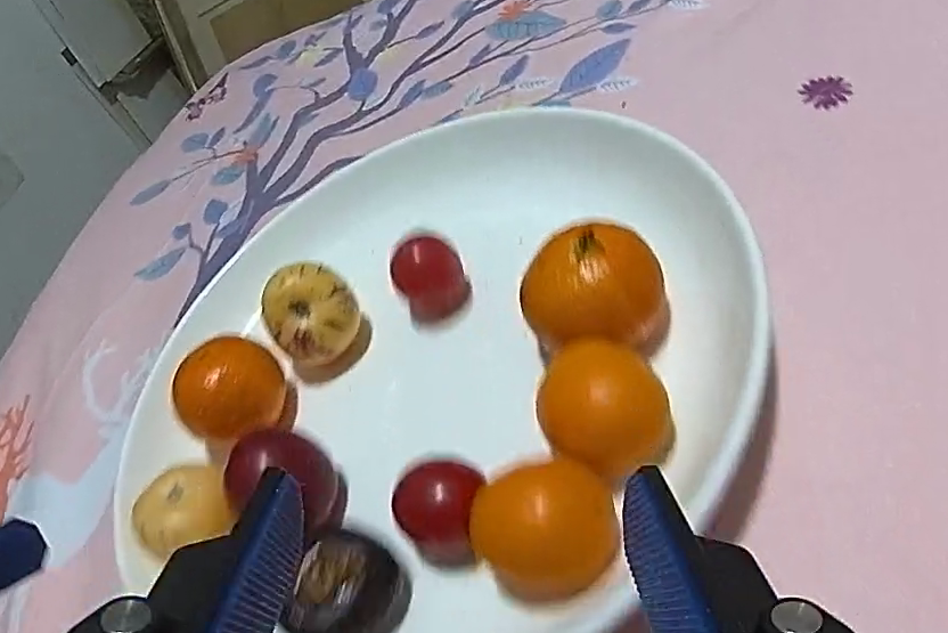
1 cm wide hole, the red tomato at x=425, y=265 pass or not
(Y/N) N.
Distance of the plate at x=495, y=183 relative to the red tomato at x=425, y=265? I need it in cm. Best guess: 6.0 cm.
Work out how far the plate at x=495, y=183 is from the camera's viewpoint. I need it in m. About 0.307 m.
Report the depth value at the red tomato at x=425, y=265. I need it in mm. It's 270 mm away.
